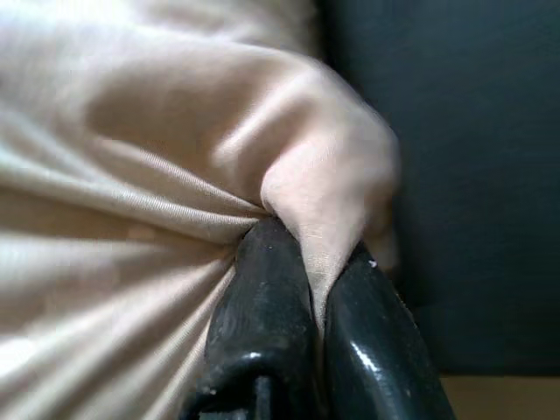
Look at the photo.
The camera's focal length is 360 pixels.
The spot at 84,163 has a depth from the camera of 8 centimetres.
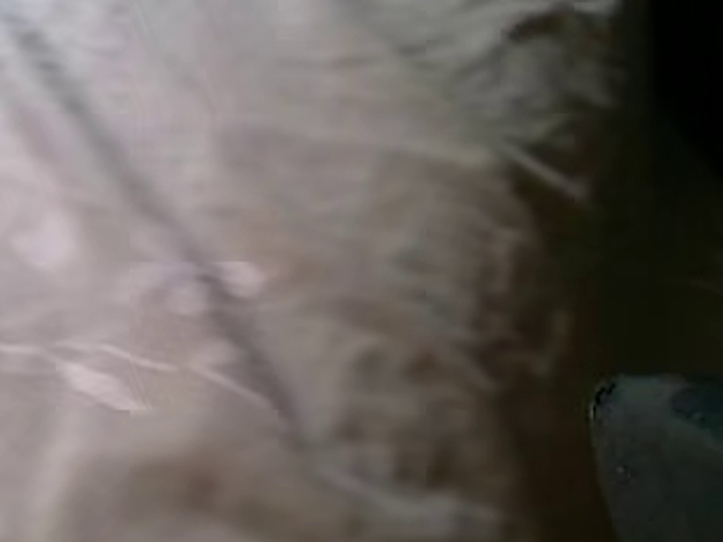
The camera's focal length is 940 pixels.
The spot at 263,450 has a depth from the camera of 21 centimetres.
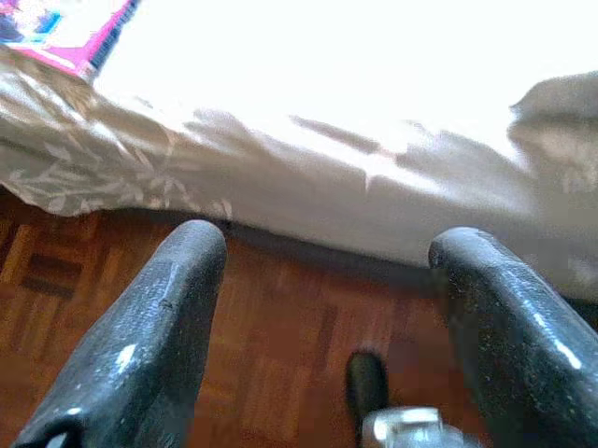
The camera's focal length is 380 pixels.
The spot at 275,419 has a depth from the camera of 68 centimetres.
